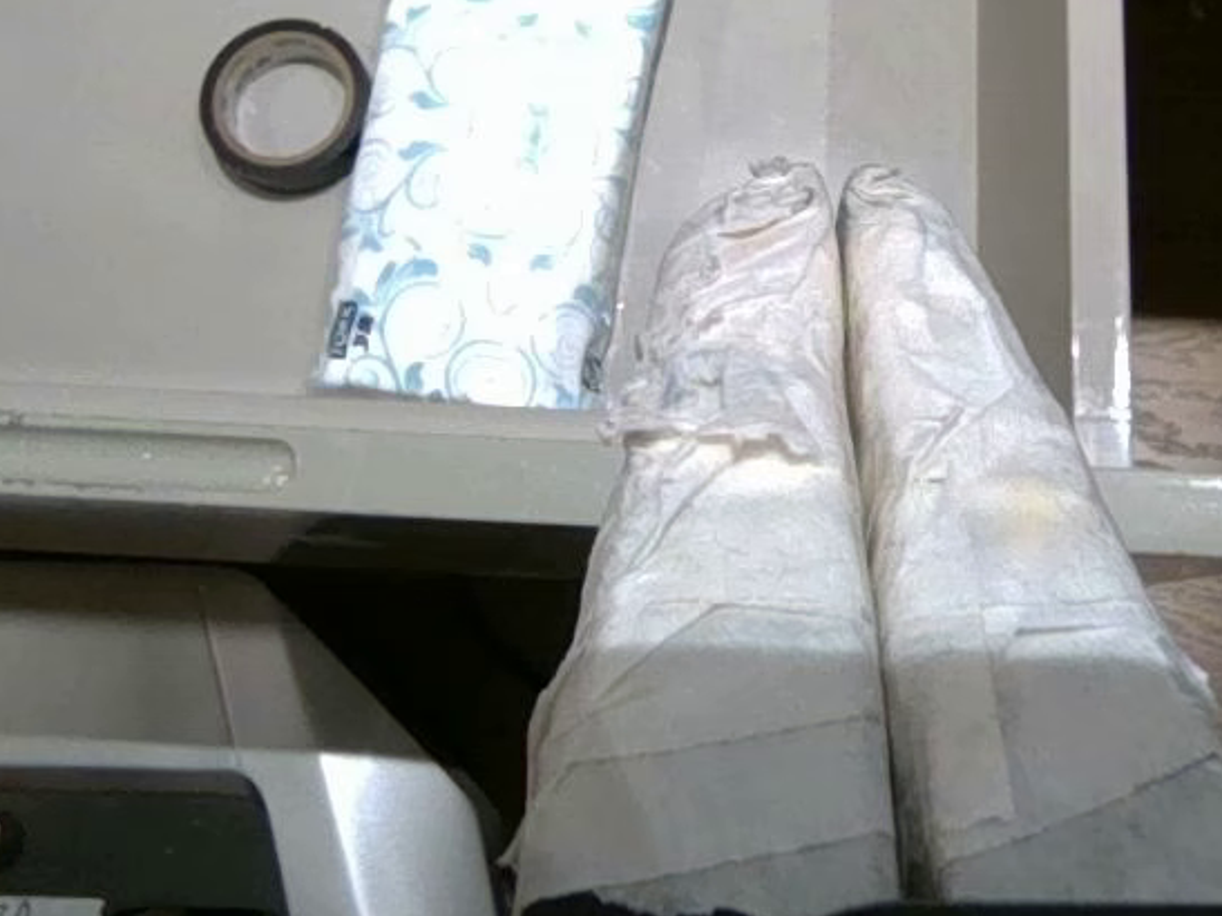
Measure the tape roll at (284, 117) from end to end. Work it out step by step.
Actual size ≈ 7.0 cm
Opposite edges: (284, 18), (284, 197)
Apparent size = 197 − 18 = 179 px
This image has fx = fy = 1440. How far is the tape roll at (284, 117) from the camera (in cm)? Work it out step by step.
Distance from the camera = focal length × actual size / apparent size = 1440 × 7.0 / 179 = 56.3 cm
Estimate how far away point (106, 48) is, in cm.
56.0
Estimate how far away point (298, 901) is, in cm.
60.4
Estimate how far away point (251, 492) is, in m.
0.32
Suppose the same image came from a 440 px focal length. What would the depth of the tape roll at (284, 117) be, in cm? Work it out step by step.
Distance from the camera = focal length × actual size / apparent size = 440 × 7.0 / 179 = 17.2 cm
